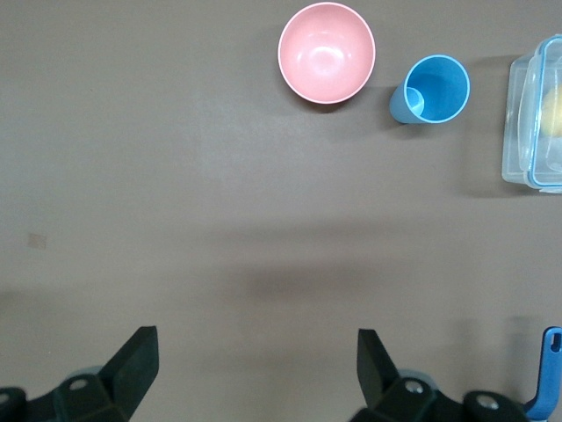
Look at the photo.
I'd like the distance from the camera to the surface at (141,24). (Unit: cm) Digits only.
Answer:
51.6
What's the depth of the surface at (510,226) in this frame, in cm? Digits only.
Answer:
55.1
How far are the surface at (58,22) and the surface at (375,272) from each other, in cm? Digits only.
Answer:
63.3
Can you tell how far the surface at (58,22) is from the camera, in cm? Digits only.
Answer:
51.6
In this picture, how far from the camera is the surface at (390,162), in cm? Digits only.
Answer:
53.9
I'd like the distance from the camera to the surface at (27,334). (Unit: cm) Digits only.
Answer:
57.2
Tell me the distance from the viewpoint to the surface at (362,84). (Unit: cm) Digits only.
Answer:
47.6
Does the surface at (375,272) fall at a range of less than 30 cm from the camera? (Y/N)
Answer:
N
